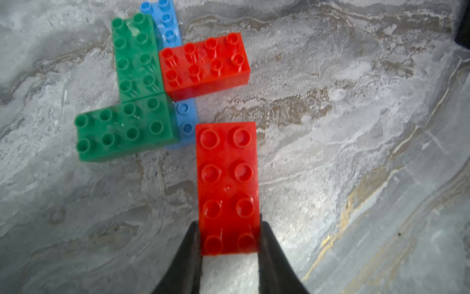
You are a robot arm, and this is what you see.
teleop here, will the green brick at pixel (137,46) fit between the pads at 1.2 cm open?
=> No.
how long the green brick at pixel (137,46) in real life
In centimetres, please.
=> 6.0
Depth estimate for the green brick at pixel (137,46), please. In centimetres, please.
=> 12.1
